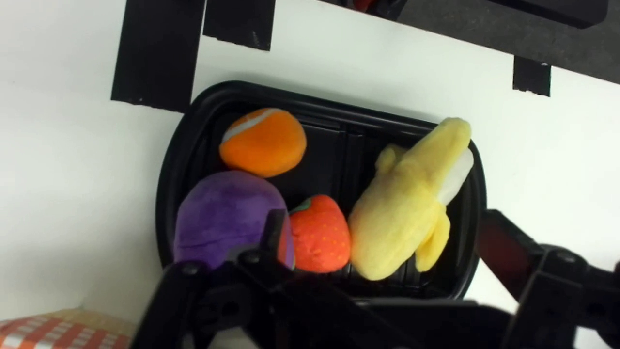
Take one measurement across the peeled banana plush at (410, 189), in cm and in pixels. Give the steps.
Actual size ≈ 12.5 cm
Edge pixels: (367, 279), (446, 118)
Size in pixels = √((446 − 367)² + (279 − 118)²) = 179 px
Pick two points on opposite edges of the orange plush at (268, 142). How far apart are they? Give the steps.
Actual size ≈ 5.1 cm
Edge pixels: (228, 129), (304, 154)
Size in pixels = √((304 − 228)² + (154 − 129)²) = 80 px
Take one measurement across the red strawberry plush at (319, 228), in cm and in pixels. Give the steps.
Actual size ≈ 5.3 cm
Edge pixels: (315, 195), (325, 273)
Size in pixels = √((325 − 315)² + (273 − 195)²) = 79 px
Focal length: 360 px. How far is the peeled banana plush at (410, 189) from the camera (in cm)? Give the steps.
Distance = focal length × actual size ÷ size in pixels = 360 × 12.5 ÷ 179 = 25.1 cm
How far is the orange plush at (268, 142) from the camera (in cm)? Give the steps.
Distance = focal length × actual size ÷ size in pixels = 360 × 5.1 ÷ 80 = 22.9 cm
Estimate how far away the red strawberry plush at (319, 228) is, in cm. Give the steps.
Distance = focal length × actual size ÷ size in pixels = 360 × 5.3 ÷ 79 = 24.2 cm
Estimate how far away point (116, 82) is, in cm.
24.0
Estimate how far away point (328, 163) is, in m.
0.284
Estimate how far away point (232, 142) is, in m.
0.222
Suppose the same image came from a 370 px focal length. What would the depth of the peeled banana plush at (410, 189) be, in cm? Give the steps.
Distance = focal length × actual size ÷ size in pixels = 370 × 12.5 ÷ 179 = 25.8 cm
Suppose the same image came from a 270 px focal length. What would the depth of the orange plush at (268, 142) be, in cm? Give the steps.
Distance = focal length × actual size ÷ size in pixels = 270 × 5.1 ÷ 80 = 17.2 cm
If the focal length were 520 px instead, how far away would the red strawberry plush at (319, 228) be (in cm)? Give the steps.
Distance = focal length × actual size ÷ size in pixels = 520 × 5.3 ÷ 79 = 34.9 cm
